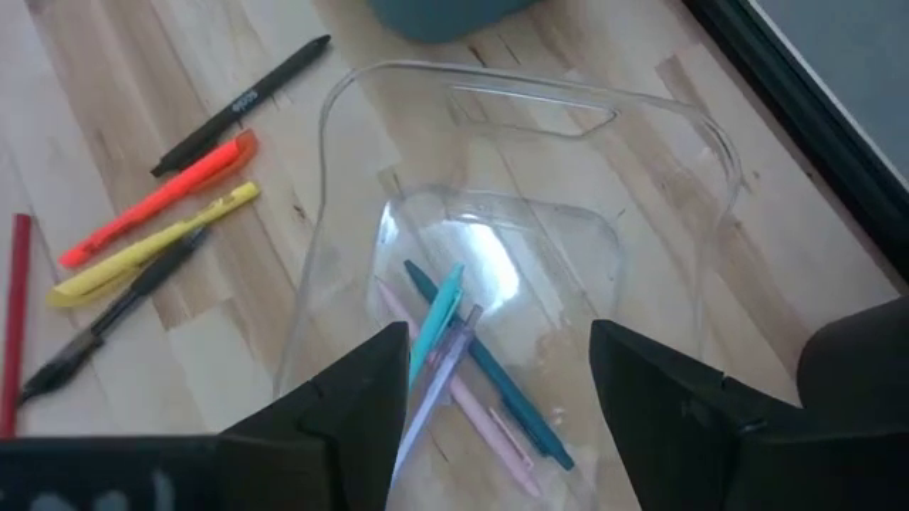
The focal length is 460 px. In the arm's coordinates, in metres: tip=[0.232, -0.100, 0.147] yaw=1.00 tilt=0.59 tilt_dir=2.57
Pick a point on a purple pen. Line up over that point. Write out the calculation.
Purple pen: at (462, 328)
Going straight down, the gripper lands at: (474, 355)
Gap right in the picture ~ -0.007 m
Gap up in the picture ~ 0.015 m
Picture right, in the arm's axes = (cos(yaw), sin(yaw)) = (cos(1.00), sin(1.00)) = (0.540, 0.841)
Picture up, in the arm's axes = (-sin(yaw), cos(yaw)) = (-0.841, 0.540)
Move = gap right * picture right + gap up * picture up = -0.007 * (0.540, 0.841) + 0.015 * (-0.841, 0.540) = (-0.016, 0.002) m
New position = tip + move = (0.232, -0.100) + (-0.016, 0.002) = (0.216, -0.098) m
Distance to move = sqrt((-0.016)**2 + 0.002**2) = 0.016 m
Lined up to begin with (within 0.02 m)? 0.016 < 0.02, so yes
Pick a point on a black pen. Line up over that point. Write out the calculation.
Black pen: at (200, 142)
Going straight down, the gripper lands at: (474, 355)
Gap right in the picture ~ -0.175 m
Gap up in the picture ~ 0.132 m
Picture right, in the arm's axes = (cos(yaw), sin(yaw)) = (cos(1.00), sin(1.00)) = (0.540, 0.841)
Picture up, in the arm's axes = (-sin(yaw), cos(yaw)) = (-0.841, 0.540)
Move = gap right * picture right + gap up * picture up = -0.175 * (0.540, 0.841) + 0.132 * (-0.841, 0.540) = (-0.206, -0.076) m
New position = tip + move = (0.232, -0.100) + (-0.206, -0.076) = (0.026, -0.176) m
Distance to move = sqrt((-0.206)**2 + (-0.076)**2) = 0.220 m
Lined up to begin with (within 0.02 m)? 0.220 >= 0.02, so no
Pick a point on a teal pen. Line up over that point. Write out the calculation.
Teal pen: at (443, 307)
Going straight down, the gripper lands at: (474, 355)
Gap right in the picture ~ -0.018 m
Gap up in the picture ~ 0.026 m
Picture right, in the arm's axes = (cos(yaw), sin(yaw)) = (cos(1.00), sin(1.00)) = (0.540, 0.841)
Picture up, in the arm's axes = (-sin(yaw), cos(yaw)) = (-0.841, 0.540)
Move = gap right * picture right + gap up * picture up = -0.018 * (0.540, 0.841) + 0.026 * (-0.841, 0.540) = (-0.032, -0.001) m
New position = tip + move = (0.232, -0.100) + (-0.032, -0.001) = (0.200, -0.101) m
Distance to move = sqrt((-0.032)**2 + (-0.001)**2) = 0.032 m
Lined up to begin with (within 0.02 m)? 0.032 >= 0.02, so no
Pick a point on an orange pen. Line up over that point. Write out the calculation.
Orange pen: at (225, 161)
Going straight down, the gripper lands at: (474, 355)
Gap right in the picture ~ -0.157 m
Gap up in the picture ~ 0.118 m
Picture right, in the arm's axes = (cos(yaw), sin(yaw)) = (cos(1.00), sin(1.00)) = (0.540, 0.841)
Picture up, in the arm's axes = (-sin(yaw), cos(yaw)) = (-0.841, 0.540)
Move = gap right * picture right + gap up * picture up = -0.157 * (0.540, 0.841) + 0.118 * (-0.841, 0.540) = (-0.184, -0.068) m
New position = tip + move = (0.232, -0.100) + (-0.184, -0.068) = (0.048, -0.168) m
Distance to move = sqrt((-0.184)**2 + (-0.068)**2) = 0.196 m
Lined up to begin with (within 0.02 m)? 0.196 >= 0.02, so no
